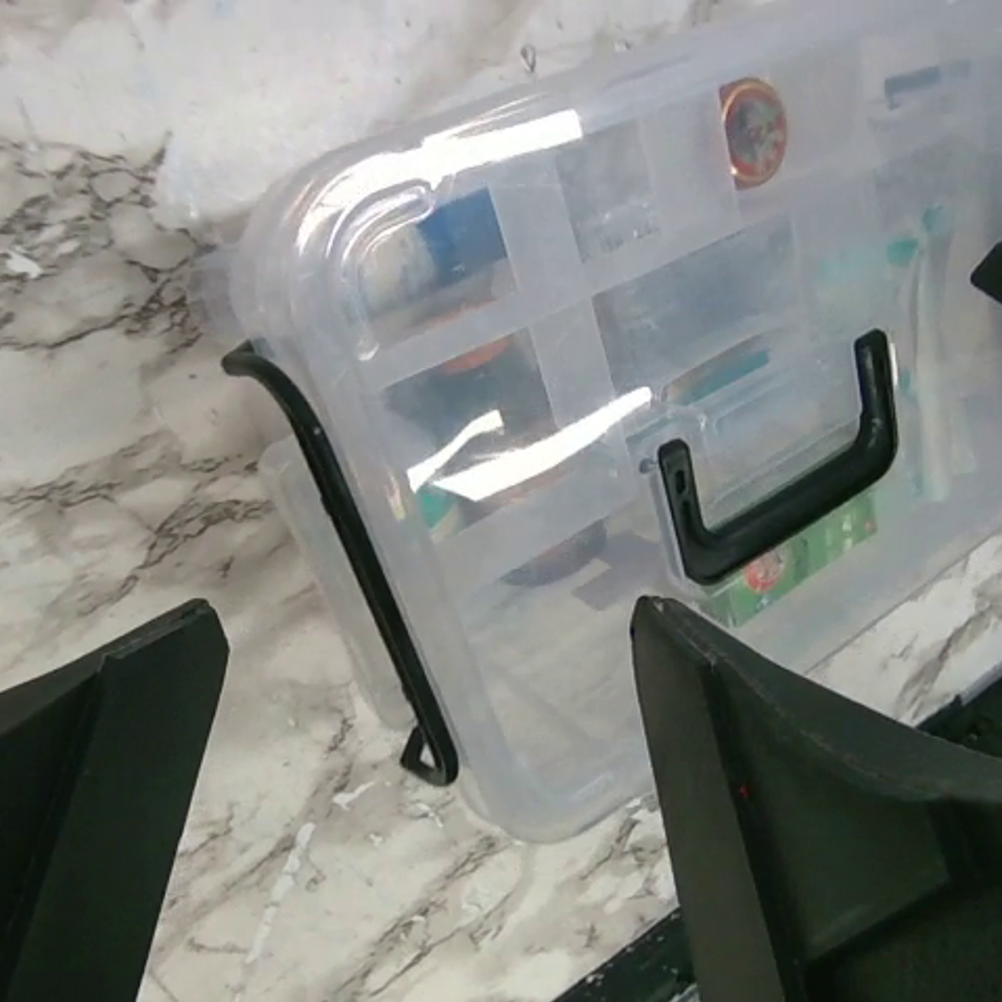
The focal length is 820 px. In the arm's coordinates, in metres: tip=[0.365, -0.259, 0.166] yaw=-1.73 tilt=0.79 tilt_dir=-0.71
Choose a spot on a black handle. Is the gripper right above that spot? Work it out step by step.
Black handle: at (716, 553)
Going straight down, the gripper lands at: (383, 584)
Error right in the image ~ 0.086 m
Error up in the image ~ -0.003 m
Image right, in the arm's axes = (cos(yaw), sin(yaw)) = (cos(-1.73), sin(-1.73)) = (-0.159, -0.987)
Image up, in the arm's axes = (-sin(yaw), cos(yaw)) = (0.987, -0.159)
Move = error right * image right + error up * image up = 0.086 * (-0.159, -0.987) + (-0.003) * (0.987, -0.159) = (-0.017, -0.084) m
Goal = tip + move = (0.365, -0.259) + (-0.017, -0.084) = (0.348, -0.343) m
Length of the move = sqrt((-0.017)**2 + (-0.084)**2) = 0.086 m
Lined up (within 0.02 m)? 0.086 >= 0.02, so no
